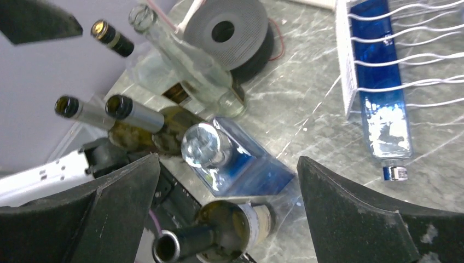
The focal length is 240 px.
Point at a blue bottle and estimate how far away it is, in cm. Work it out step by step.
Location: (236, 167)
Opposite edges: (210, 189), (253, 138)
Apparent span = √((253 − 210)² + (189 − 138)²) = 67 px
Physical span ≈ 6.3 cm
Distance from the camera = focal length × physical span / apparent span = 240 × 6.3 / 67 = 22.6 cm
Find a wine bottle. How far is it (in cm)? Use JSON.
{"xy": [232, 227], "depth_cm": 27.1}
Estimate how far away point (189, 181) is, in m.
0.53
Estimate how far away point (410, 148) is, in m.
0.34
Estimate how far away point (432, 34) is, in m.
0.42
